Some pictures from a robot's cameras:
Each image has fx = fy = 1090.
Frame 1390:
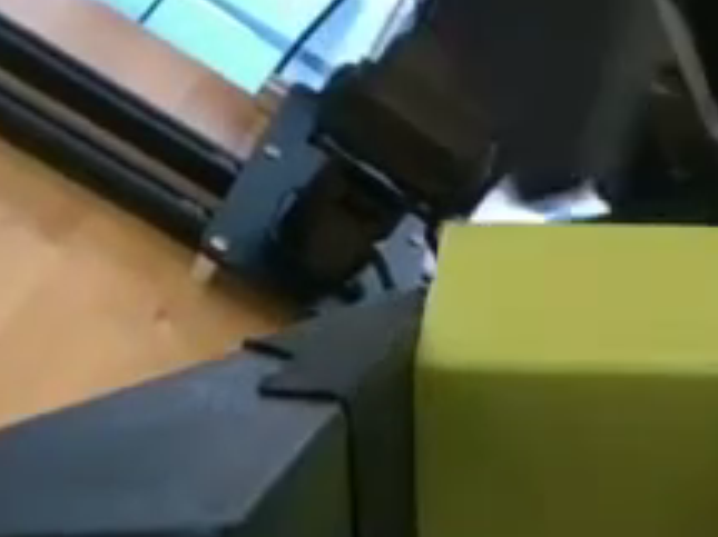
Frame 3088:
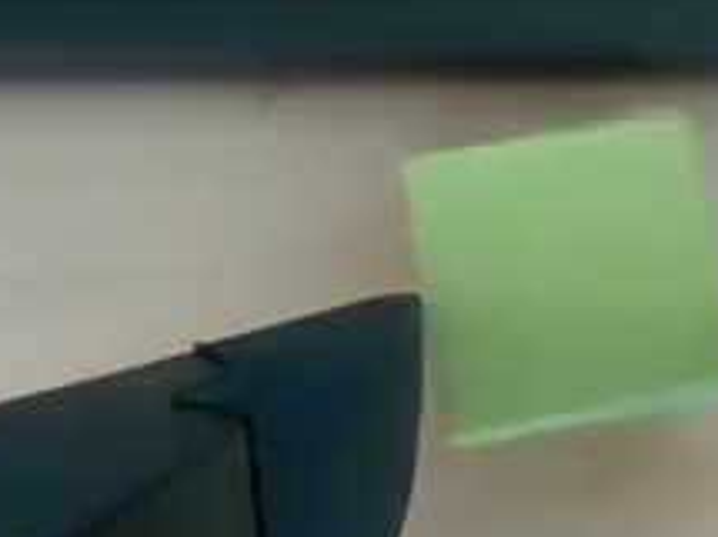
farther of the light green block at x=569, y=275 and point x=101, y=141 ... point x=101, y=141
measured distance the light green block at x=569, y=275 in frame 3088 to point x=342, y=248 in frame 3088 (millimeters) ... 42
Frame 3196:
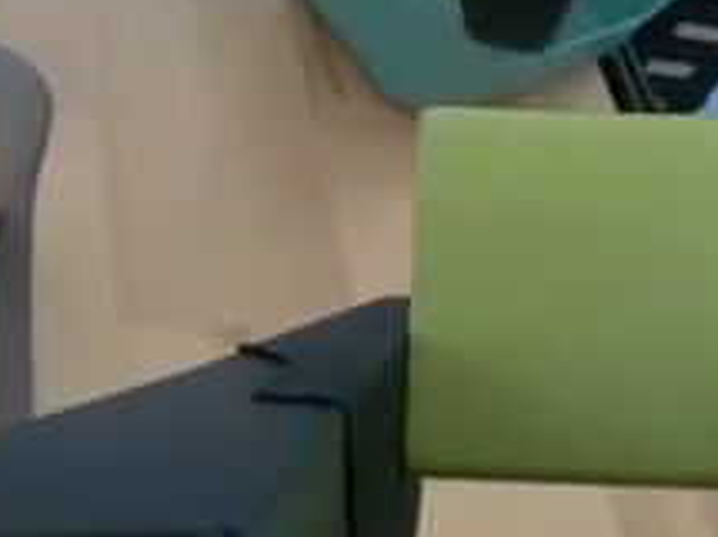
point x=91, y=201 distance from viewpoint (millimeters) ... 452
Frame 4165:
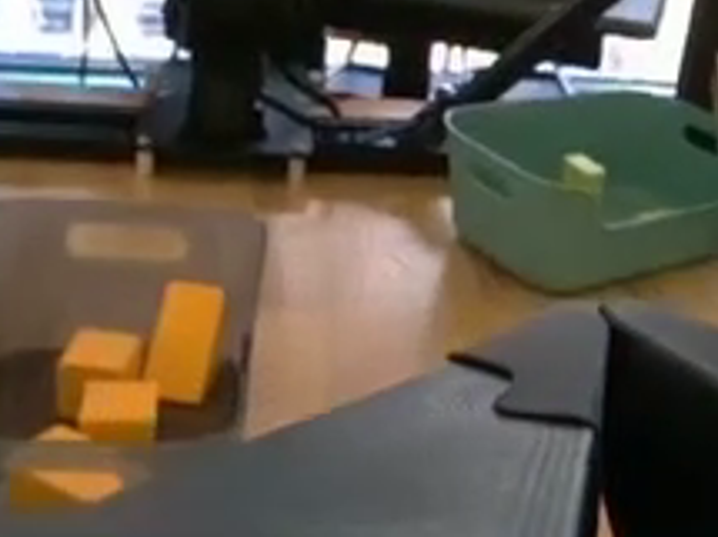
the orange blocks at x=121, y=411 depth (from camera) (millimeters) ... 473
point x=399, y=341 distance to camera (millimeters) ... 603
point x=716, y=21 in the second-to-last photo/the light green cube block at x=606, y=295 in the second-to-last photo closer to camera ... light green cube block at x=606, y=295 in the second-to-last photo
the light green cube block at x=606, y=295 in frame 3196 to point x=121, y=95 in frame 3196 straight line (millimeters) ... 420
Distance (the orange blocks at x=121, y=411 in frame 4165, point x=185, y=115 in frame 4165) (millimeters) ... 405
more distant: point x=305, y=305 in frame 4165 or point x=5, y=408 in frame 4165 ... point x=305, y=305 in frame 4165
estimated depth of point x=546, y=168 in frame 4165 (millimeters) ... 781
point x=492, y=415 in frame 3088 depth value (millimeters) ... 112
